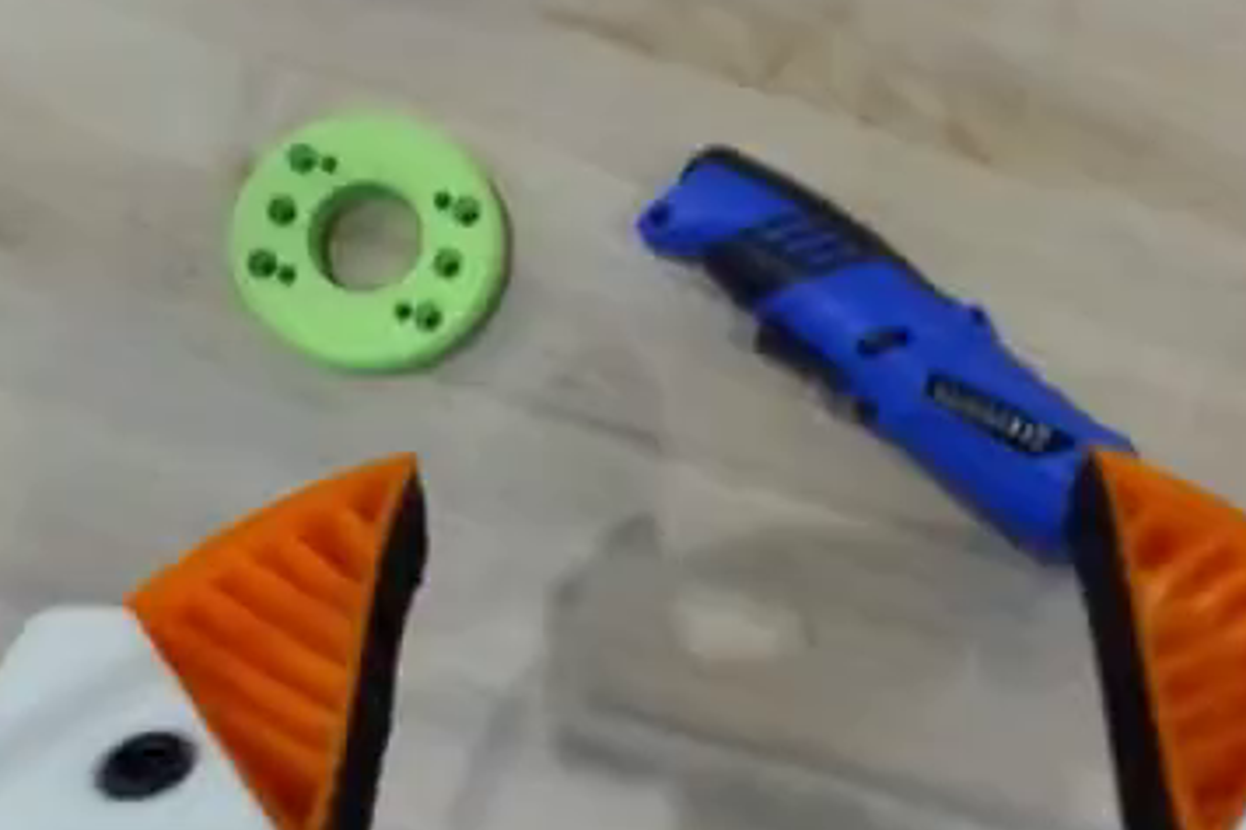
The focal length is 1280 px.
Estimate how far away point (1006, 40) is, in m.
0.47
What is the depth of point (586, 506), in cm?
44.0
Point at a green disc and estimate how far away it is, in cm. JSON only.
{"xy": [348, 159], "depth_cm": 42.8}
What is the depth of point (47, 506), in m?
0.43
